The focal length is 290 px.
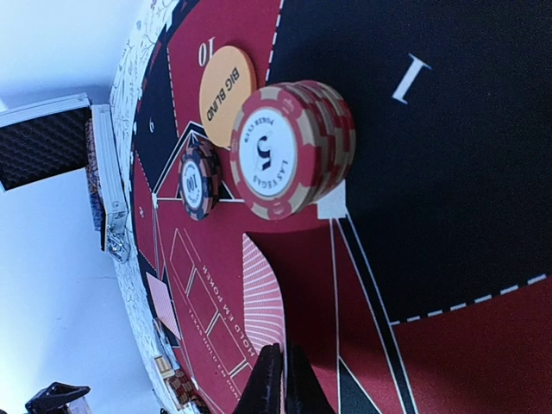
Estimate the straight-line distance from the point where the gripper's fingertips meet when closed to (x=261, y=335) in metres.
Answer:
0.048

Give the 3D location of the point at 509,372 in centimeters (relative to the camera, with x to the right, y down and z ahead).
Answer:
(6.2, 4.4, 5.3)

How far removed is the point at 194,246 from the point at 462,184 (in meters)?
0.168

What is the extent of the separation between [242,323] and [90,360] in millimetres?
800

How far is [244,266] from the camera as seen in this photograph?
0.471 ft

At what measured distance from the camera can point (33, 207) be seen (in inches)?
23.92

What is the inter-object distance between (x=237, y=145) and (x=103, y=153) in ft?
1.268

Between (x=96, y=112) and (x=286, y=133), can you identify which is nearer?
(x=286, y=133)

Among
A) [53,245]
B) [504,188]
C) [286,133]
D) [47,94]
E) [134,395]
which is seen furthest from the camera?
[134,395]

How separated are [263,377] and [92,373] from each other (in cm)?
89.1

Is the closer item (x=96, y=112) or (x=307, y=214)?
(x=307, y=214)

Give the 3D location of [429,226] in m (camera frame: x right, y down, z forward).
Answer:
(0.040, 0.005, 0.070)

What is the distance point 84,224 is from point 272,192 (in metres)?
0.817

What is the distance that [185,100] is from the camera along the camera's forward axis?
17.2cm

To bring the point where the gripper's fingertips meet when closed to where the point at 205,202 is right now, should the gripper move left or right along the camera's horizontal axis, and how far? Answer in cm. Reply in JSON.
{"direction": "left", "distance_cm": 3.7}

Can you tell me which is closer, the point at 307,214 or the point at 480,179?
the point at 480,179

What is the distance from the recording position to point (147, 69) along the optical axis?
23.1 centimetres

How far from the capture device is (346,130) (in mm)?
80

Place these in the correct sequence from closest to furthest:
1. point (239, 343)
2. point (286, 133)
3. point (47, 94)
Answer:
point (286, 133) < point (239, 343) < point (47, 94)

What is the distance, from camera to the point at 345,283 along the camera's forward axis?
0.095 m

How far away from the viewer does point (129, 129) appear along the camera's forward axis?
318mm

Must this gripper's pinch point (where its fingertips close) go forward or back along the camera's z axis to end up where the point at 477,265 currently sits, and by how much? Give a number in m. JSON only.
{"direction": "back", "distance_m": 0.033}

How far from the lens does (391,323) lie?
0.271 ft

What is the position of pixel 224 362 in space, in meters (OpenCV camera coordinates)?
(-0.039, 0.115, 0.193)

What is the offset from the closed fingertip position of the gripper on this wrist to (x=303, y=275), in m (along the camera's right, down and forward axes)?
(0.008, -0.025, 0.018)

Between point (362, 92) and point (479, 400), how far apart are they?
0.098 meters

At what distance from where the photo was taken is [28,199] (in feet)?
1.967
